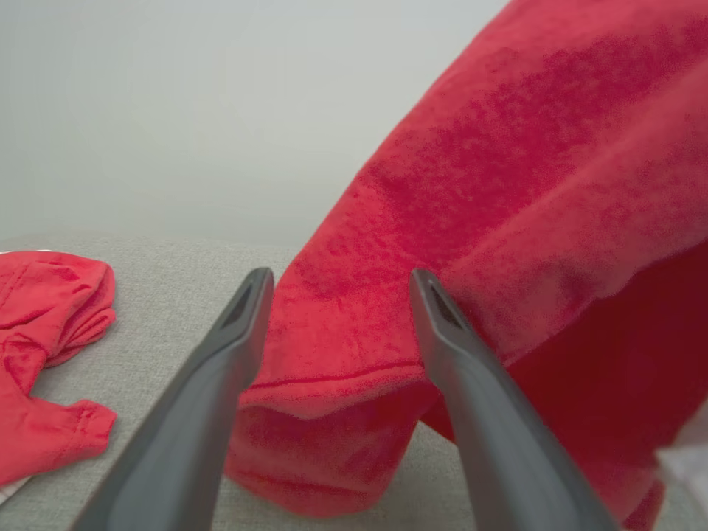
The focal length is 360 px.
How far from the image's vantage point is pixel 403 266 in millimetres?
120

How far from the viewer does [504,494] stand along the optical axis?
5.5cm

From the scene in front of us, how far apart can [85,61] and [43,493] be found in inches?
25.86

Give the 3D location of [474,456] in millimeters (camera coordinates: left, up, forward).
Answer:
(-21, -34, 64)

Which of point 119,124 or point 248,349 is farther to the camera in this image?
point 119,124

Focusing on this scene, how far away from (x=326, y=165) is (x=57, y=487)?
1.903 feet

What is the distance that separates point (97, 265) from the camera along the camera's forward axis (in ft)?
1.022

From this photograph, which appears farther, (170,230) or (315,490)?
(170,230)

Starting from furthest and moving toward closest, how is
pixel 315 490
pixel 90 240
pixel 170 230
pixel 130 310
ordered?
1. pixel 170 230
2. pixel 90 240
3. pixel 130 310
4. pixel 315 490

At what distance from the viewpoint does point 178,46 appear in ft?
1.827

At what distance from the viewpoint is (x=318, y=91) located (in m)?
0.600

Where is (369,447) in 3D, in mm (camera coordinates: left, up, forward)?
(-6, -67, 134)

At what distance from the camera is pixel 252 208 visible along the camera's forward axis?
2.315 feet

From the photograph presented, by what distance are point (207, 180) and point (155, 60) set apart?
0.209 m

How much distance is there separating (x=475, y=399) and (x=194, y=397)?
5.1cm

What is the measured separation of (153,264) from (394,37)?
1.622ft

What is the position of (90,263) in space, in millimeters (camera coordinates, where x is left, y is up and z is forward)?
(232, 2, 312)

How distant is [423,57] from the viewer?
57.8cm

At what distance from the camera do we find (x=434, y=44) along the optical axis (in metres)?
0.570

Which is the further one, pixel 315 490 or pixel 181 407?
pixel 315 490

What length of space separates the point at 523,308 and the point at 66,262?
36.2 cm

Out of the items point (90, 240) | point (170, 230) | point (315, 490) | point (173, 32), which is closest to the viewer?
point (315, 490)

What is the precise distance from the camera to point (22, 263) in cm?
27.5
